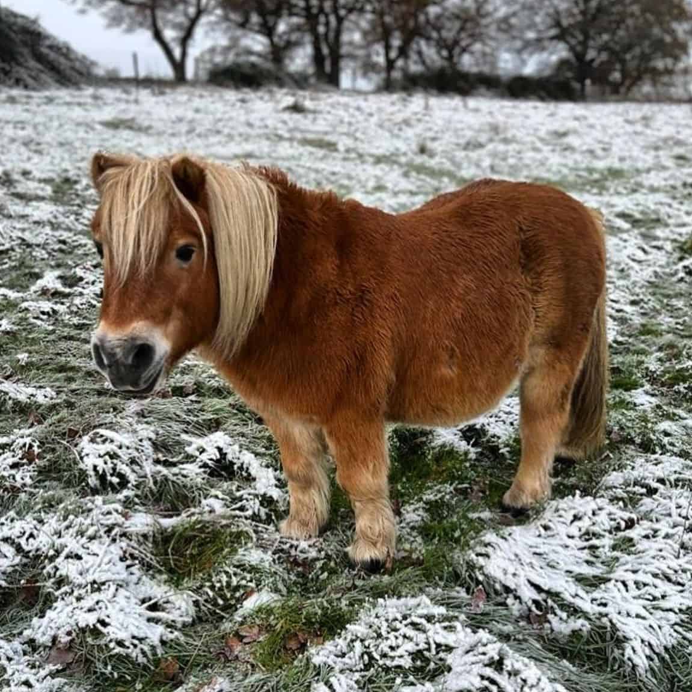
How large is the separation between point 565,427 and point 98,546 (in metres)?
2.57

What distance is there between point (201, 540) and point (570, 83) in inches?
1205

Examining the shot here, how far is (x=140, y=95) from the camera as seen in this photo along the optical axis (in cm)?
1828

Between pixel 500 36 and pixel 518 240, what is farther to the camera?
pixel 500 36

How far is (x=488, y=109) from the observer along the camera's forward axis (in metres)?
19.3

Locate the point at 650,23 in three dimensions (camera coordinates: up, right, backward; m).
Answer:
(14.98, 14.17, -28.92)

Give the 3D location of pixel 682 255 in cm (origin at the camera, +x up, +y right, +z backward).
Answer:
(106, 396, -730)

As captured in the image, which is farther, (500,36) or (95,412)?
(500,36)

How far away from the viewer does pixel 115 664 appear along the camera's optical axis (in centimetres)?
245

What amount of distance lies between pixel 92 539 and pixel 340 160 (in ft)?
32.1

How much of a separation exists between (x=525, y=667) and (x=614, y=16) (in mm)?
34186

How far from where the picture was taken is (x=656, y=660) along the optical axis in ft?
8.18

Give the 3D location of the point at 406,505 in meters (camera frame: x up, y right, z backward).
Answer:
(-0.89, 0.34, -3.45)

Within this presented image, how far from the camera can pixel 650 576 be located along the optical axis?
111 inches

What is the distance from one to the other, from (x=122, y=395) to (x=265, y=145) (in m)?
9.36

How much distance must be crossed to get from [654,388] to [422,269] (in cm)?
261

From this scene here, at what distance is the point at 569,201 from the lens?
10.9ft

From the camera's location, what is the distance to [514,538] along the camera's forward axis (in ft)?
9.90

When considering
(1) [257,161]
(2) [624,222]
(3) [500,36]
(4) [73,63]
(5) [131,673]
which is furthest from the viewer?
(3) [500,36]

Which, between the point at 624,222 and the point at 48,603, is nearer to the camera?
the point at 48,603

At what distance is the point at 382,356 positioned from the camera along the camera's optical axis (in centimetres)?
270

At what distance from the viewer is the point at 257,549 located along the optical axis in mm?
3048

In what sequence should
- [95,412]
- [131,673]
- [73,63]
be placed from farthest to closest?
[73,63]
[95,412]
[131,673]
